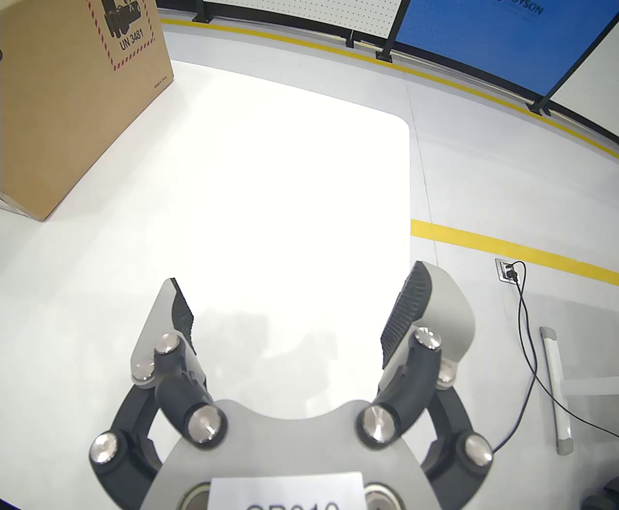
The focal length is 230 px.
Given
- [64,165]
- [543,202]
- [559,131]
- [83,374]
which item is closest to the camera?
[83,374]

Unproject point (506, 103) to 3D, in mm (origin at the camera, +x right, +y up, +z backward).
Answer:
(1730, 1323, -1911)

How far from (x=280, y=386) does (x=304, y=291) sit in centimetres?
8.9

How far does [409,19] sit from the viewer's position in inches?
64.51

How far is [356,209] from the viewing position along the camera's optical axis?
310 millimetres

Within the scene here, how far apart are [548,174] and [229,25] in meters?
2.680

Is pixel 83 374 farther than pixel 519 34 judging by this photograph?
No

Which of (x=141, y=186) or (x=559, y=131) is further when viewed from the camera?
(x=559, y=131)

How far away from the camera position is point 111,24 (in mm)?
233

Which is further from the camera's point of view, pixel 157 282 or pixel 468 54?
pixel 468 54

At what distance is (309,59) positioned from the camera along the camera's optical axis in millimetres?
1676

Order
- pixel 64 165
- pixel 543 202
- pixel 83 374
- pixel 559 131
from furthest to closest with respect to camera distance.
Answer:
pixel 559 131 → pixel 543 202 → pixel 64 165 → pixel 83 374

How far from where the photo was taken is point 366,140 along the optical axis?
0.374 m

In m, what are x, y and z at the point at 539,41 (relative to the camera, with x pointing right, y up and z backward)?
(1.822, 1.685, -1.577)

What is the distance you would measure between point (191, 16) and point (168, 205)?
8.303 feet

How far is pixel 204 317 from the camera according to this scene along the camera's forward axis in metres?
0.218

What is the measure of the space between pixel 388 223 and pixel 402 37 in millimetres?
2326

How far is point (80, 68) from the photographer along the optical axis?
22.1 cm

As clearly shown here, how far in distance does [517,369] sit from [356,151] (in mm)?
1052

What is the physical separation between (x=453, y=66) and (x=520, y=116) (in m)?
0.713

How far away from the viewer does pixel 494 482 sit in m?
0.674

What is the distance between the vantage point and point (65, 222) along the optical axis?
0.237 metres

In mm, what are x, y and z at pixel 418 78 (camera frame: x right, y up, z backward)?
(889, 1431, -1816)
